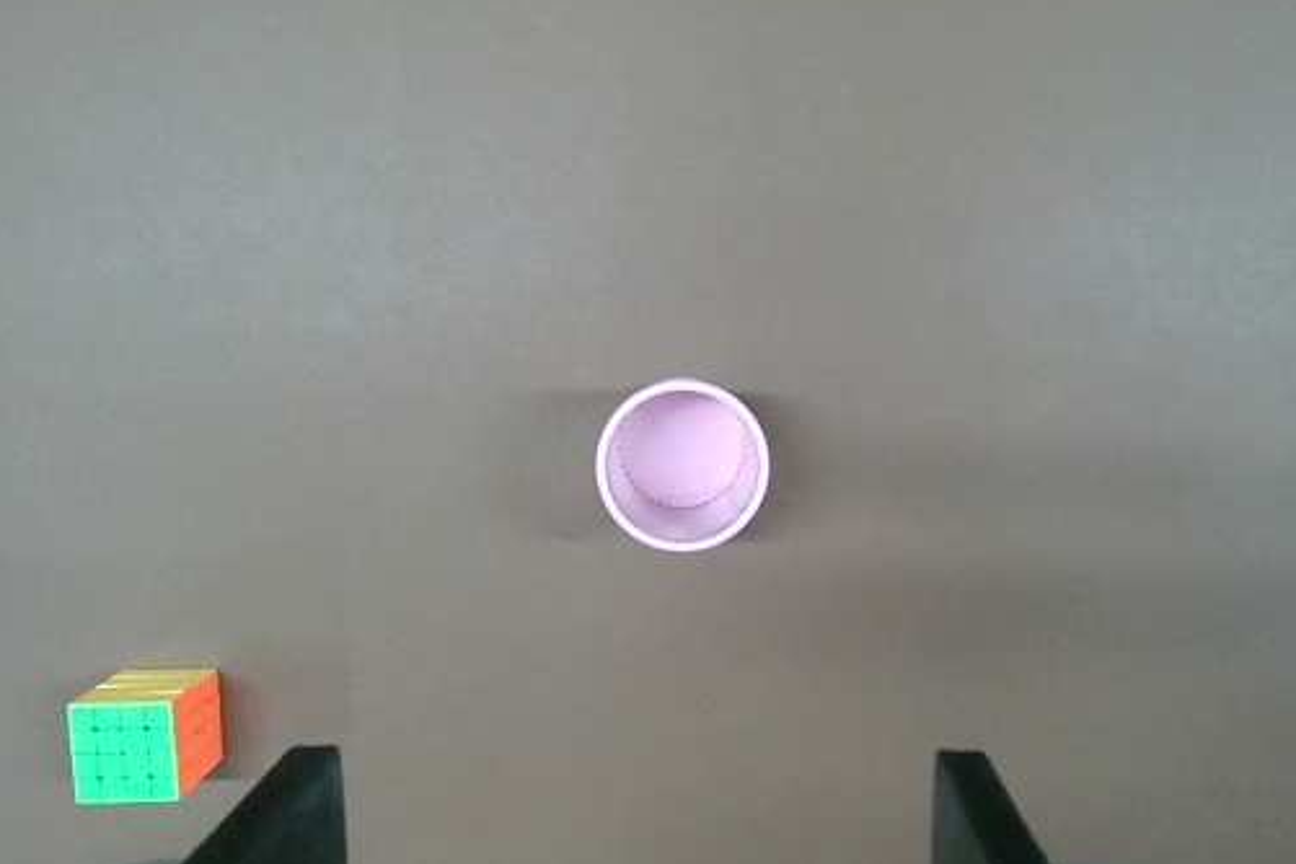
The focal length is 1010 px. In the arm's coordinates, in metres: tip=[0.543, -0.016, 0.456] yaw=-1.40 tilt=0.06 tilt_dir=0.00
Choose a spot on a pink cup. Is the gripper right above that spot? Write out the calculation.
Pink cup: pixel (684, 466)
Where the gripper would land: (679, 527)
Offset right in the image: about 0.003 m
Offset up in the image: about 0.030 m
Image right, in the arm's axes = (cos(yaw), sin(yaw)) = (cos(-1.40), sin(-1.40)) = (0.170, -0.985)
Image up, in the arm's axes = (-sin(yaw), cos(yaw)) = (0.985, 0.170)
Move = offset right * image right + offset up * image up = 0.003 * (0.170, -0.985) + 0.030 * (0.985, 0.170) = (0.030, 0.002) m
Target = tip + move = (0.543, -0.016) + (0.030, 0.002) = (0.573, -0.014) m
Length of the move = sqrt(0.030^2 + 0.002^2) = 0.030 m
Lined up (within 0.02 m)? 0.030 >= 0.02, so no
